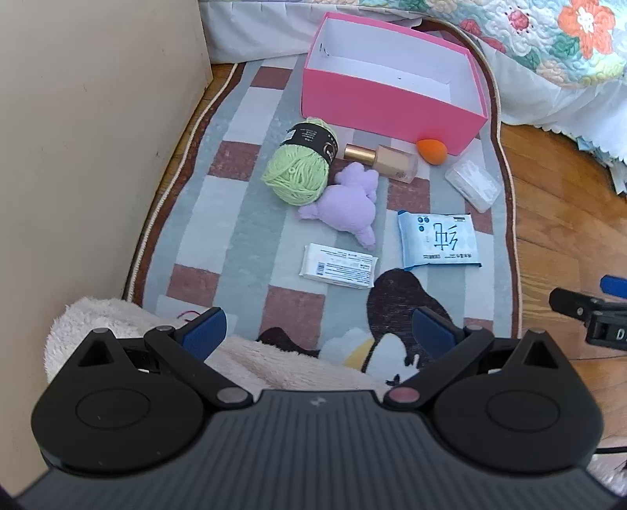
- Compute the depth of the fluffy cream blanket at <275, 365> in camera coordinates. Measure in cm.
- 26.1 centimetres
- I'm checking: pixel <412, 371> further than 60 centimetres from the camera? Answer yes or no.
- no
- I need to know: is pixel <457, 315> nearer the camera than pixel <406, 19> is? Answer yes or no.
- yes
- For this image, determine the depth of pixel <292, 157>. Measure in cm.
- 32.9 centimetres
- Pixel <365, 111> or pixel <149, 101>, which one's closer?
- pixel <149, 101>
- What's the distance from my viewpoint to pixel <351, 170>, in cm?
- 38.3 centimetres
